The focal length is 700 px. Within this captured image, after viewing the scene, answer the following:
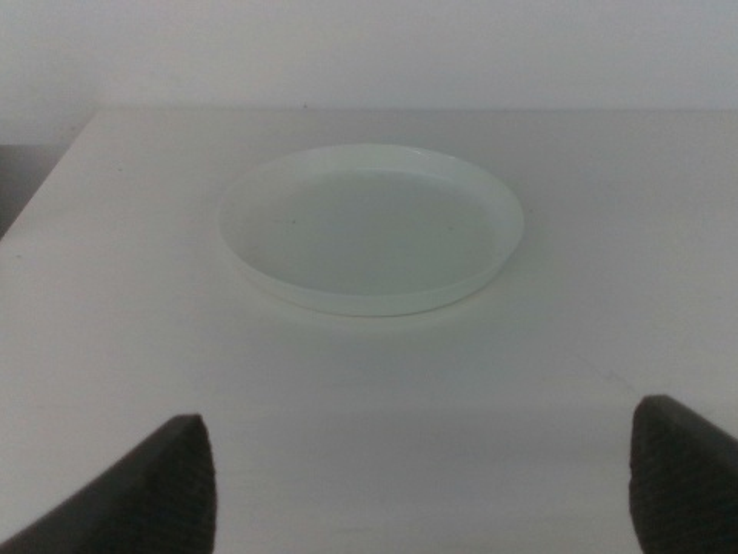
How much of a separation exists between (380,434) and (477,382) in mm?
56

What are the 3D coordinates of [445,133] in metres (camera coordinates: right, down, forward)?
(0.063, -0.119, 0.572)

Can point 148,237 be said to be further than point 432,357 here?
Yes

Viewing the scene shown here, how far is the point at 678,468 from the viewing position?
3.85 inches

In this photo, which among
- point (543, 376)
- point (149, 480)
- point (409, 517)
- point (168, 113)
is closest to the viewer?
point (149, 480)

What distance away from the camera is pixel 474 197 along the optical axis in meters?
0.46

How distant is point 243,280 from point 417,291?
10.4 cm

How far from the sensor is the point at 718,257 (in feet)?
1.36

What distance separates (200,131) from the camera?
570mm

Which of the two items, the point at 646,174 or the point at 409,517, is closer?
the point at 409,517

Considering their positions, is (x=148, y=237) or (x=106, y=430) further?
(x=148, y=237)

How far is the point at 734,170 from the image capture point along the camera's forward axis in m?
0.51

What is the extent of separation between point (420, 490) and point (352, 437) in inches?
1.54

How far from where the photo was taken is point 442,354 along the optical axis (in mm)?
344

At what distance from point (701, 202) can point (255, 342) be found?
32.1 cm

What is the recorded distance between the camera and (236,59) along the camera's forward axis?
0.59 m

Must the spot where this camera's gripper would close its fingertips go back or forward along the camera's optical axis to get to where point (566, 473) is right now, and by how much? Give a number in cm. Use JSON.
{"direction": "forward", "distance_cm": 16.5}

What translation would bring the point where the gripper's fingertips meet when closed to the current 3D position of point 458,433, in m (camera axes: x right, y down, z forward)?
(0.029, 0.037, 0.184)

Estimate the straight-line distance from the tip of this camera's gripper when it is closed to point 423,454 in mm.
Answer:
180

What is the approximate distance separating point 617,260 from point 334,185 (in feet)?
0.64

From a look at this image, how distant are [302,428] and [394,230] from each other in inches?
6.61

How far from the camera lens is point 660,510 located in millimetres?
105

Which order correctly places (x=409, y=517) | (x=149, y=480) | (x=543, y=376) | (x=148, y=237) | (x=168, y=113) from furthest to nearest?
1. (x=168, y=113)
2. (x=148, y=237)
3. (x=543, y=376)
4. (x=409, y=517)
5. (x=149, y=480)

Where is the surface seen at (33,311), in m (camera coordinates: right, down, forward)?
(-0.174, 0.018, 0.373)

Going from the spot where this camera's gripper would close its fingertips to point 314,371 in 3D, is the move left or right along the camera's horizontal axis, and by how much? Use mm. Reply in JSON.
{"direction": "left", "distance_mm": 36}

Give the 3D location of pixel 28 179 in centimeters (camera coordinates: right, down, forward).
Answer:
(-30.5, -8.8, 64.6)

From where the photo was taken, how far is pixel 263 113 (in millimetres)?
606
